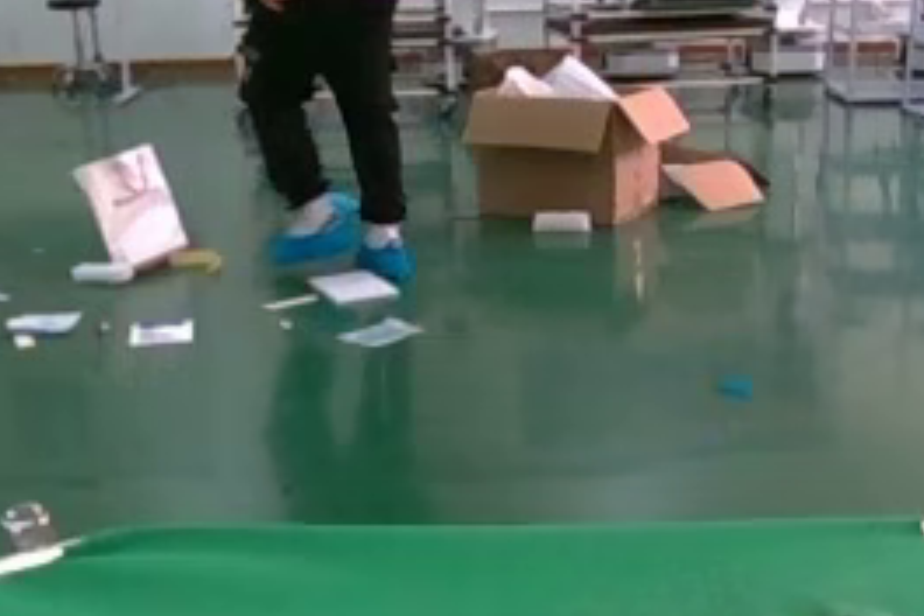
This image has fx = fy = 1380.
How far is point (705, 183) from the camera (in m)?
4.283
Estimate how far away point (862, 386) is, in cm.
291.0
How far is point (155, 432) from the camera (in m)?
2.728
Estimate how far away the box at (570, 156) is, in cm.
416.3
